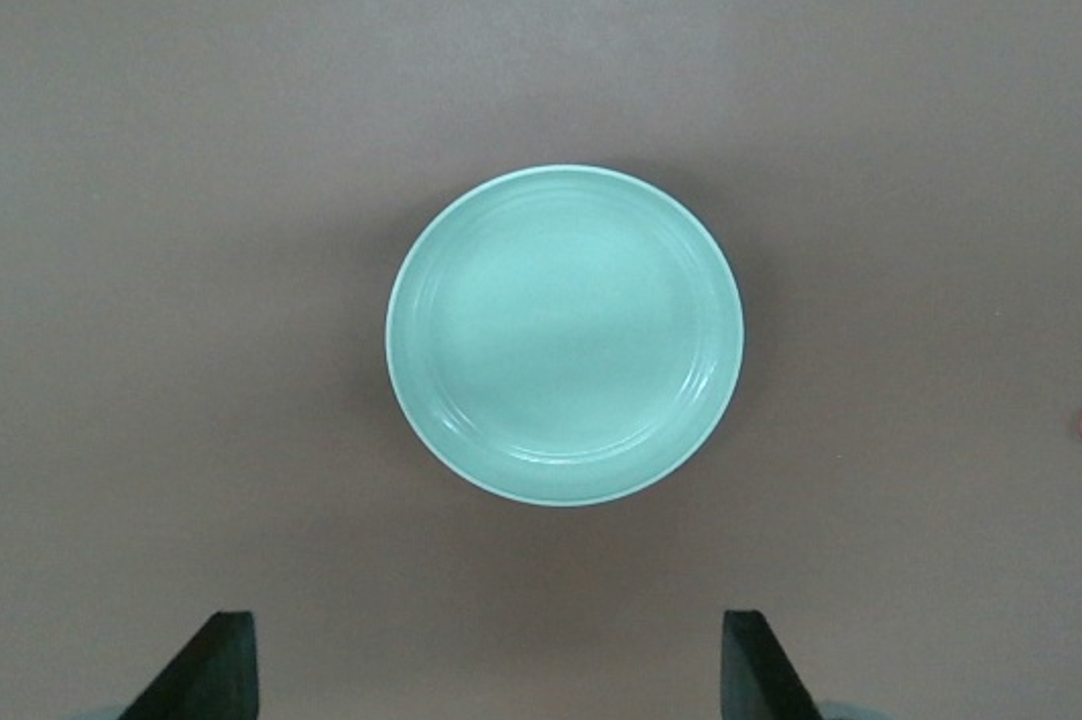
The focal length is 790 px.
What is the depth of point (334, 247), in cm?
44.4
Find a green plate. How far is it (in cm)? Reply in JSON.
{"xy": [564, 322], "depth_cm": 45.3}
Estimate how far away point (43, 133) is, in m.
0.424
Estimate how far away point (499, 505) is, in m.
0.491
